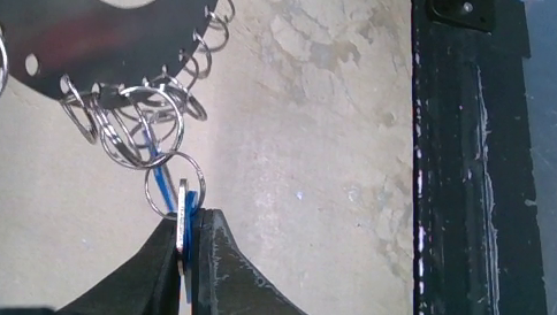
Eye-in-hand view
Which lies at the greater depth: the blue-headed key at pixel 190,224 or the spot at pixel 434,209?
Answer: the spot at pixel 434,209
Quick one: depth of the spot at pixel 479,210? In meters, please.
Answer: roughly 0.420 meters
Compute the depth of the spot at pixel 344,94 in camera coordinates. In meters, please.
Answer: roughly 0.411 meters
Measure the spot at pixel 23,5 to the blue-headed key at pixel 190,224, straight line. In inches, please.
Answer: roughly 2.6 inches
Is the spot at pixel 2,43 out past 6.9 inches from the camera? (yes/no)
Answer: no
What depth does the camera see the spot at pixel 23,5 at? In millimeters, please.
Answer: roughly 95 millimeters
